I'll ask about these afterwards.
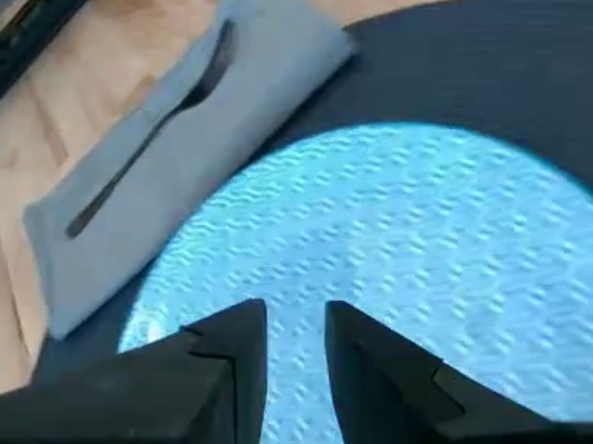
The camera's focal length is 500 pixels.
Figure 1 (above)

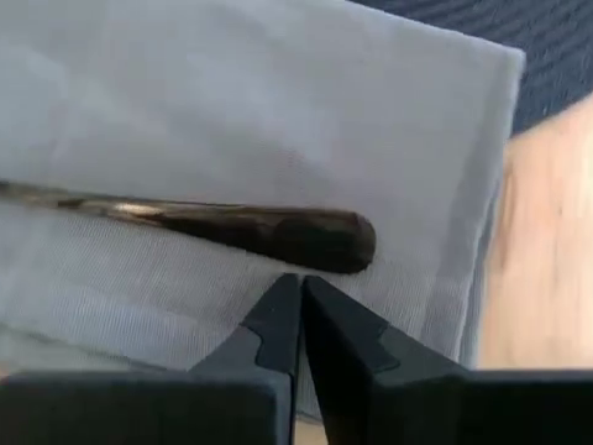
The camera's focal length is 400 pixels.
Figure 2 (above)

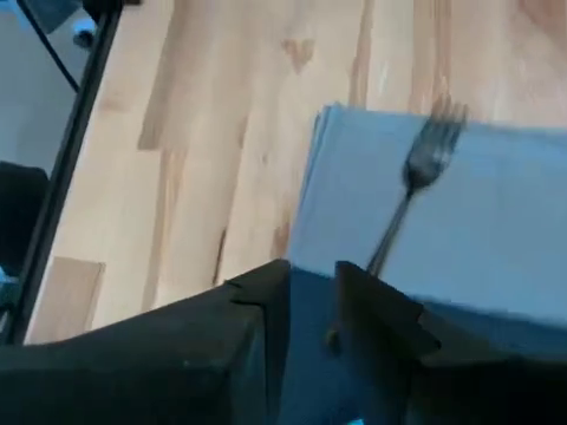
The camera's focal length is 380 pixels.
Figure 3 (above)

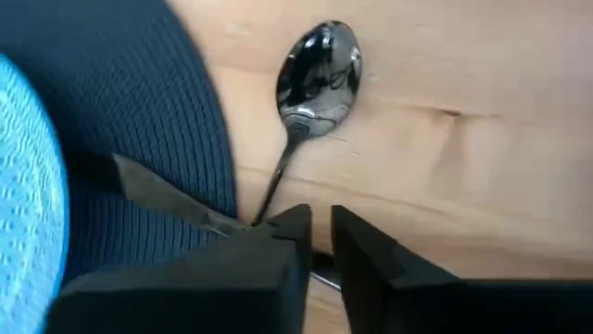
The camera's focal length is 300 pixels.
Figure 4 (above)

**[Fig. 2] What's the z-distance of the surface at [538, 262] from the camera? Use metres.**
Roughly 0.124 metres from the viewpoint.

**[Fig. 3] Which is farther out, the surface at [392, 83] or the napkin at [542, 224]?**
The surface at [392, 83].

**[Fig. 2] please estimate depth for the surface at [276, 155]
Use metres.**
I'd estimate 0.111 metres.

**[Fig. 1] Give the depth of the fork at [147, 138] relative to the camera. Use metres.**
Its depth is about 0.325 metres.

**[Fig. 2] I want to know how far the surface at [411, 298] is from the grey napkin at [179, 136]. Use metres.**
Estimated: 0.078 metres.

